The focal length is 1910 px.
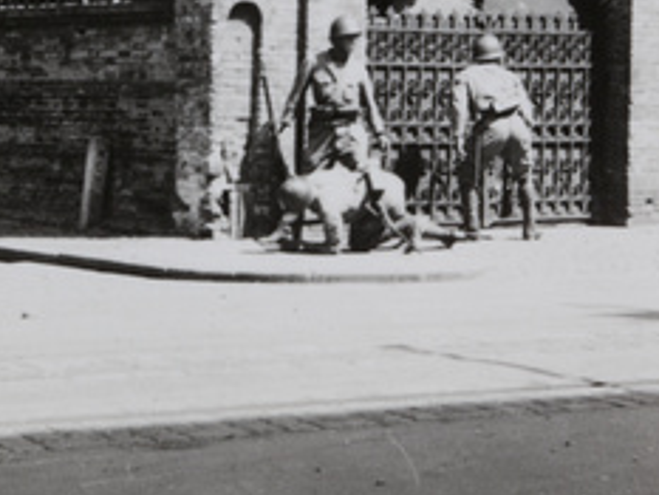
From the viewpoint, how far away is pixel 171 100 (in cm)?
1474

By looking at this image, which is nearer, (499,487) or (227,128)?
(499,487)

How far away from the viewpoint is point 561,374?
339 inches

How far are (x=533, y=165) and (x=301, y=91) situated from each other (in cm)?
322

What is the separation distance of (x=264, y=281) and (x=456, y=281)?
141cm

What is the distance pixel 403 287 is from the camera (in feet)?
42.2

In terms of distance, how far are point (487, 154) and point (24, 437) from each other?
9.35 meters

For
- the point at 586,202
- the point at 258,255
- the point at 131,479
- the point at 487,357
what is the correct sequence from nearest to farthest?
the point at 131,479
the point at 487,357
the point at 258,255
the point at 586,202

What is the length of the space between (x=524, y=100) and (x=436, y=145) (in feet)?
2.88

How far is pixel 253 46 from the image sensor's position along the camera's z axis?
1463 centimetres

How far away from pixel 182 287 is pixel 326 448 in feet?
18.4

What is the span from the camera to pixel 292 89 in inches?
579

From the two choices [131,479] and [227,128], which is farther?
[227,128]

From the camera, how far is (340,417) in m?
7.38

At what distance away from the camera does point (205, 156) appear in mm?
14500

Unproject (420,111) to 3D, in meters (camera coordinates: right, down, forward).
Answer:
(0.75, -1.13, 16.00)

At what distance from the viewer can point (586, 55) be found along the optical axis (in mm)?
17505

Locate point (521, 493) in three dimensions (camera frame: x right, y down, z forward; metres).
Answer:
(0.59, 0.76, 6.12)

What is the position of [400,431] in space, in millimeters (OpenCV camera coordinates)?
(254, 670, 7120)

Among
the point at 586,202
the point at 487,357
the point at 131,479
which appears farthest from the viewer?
the point at 586,202

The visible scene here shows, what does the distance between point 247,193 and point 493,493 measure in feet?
28.5

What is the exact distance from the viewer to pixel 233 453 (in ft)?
21.8

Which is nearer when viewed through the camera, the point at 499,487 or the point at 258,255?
the point at 499,487
